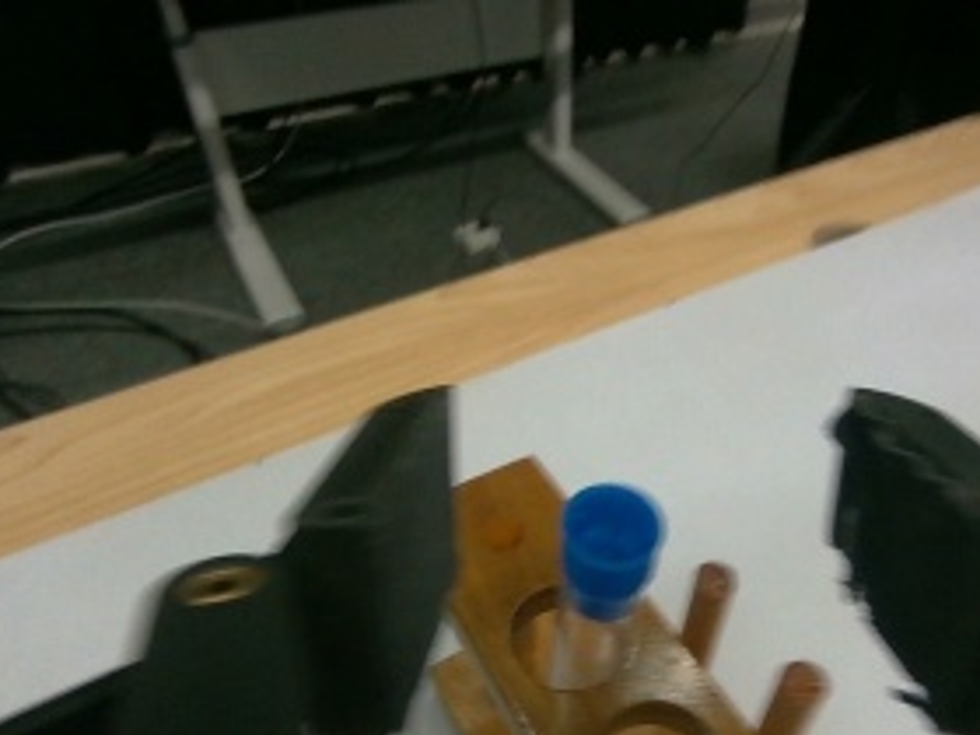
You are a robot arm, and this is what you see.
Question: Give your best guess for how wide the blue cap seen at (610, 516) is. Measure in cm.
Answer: 1.4

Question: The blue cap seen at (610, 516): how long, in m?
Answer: 0.021

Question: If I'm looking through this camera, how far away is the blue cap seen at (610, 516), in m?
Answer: 0.120

